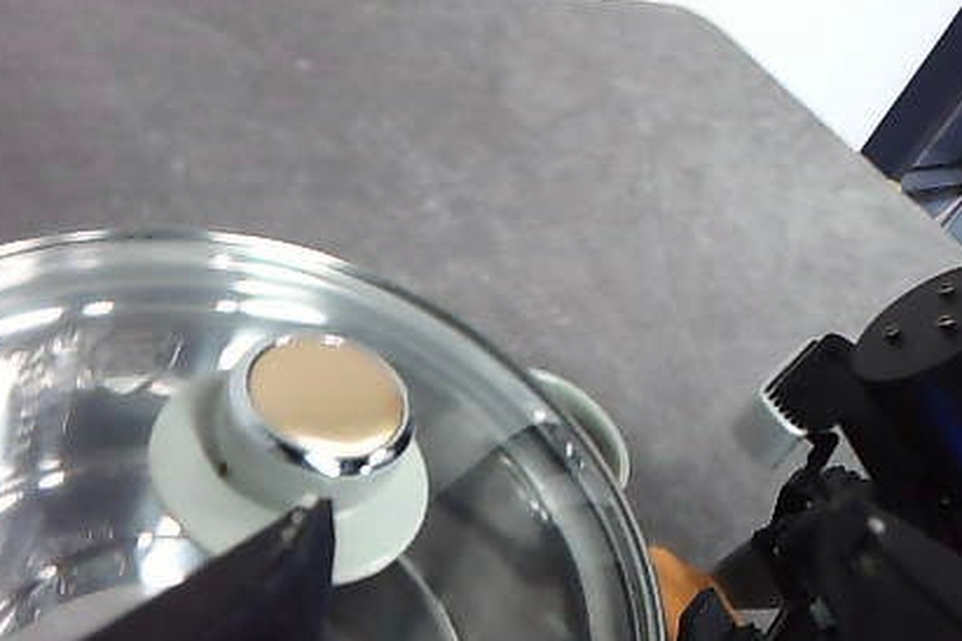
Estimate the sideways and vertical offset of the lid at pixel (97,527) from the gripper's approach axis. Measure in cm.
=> Left by 15.5 centimeters, down by 11.2 centimeters.
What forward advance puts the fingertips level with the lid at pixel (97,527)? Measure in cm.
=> Approximately 18.2 centimeters.
